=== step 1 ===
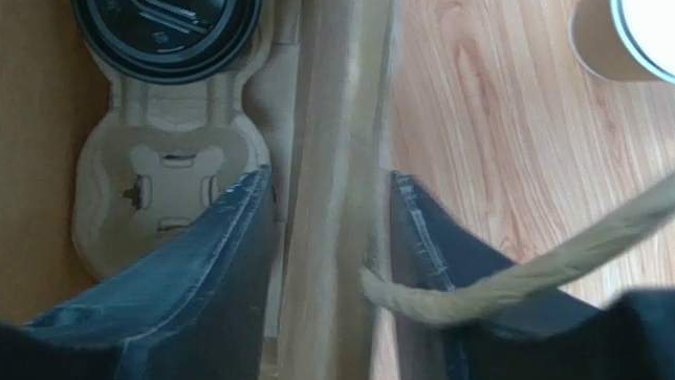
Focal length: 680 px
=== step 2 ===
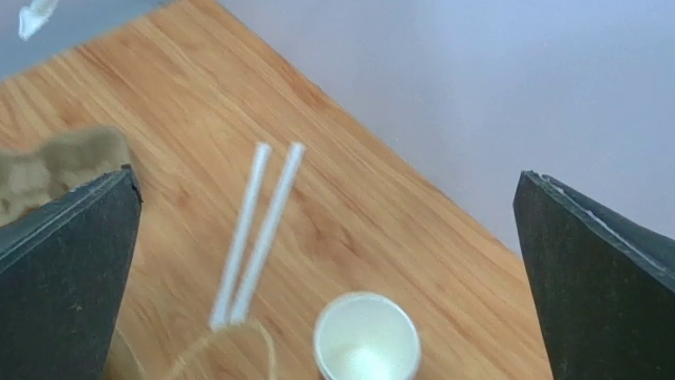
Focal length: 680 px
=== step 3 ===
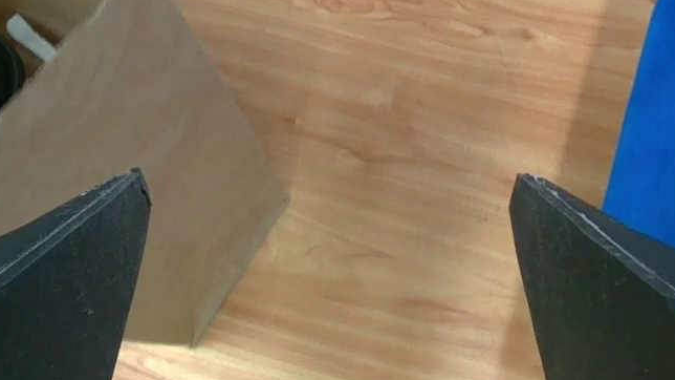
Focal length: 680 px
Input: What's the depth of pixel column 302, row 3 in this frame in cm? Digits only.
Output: 50.9
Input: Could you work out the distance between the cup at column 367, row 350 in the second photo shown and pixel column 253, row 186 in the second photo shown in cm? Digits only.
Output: 27.3
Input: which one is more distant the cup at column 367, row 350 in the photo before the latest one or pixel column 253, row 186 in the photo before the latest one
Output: pixel column 253, row 186 in the photo before the latest one
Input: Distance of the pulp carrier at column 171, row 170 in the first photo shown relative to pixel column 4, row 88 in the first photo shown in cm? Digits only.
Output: 12.2
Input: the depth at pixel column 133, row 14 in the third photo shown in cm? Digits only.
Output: 19.2
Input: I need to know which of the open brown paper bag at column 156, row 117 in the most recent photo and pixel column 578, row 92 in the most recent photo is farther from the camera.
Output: pixel column 578, row 92 in the most recent photo
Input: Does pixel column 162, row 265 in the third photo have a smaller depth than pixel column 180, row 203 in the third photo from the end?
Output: Yes.
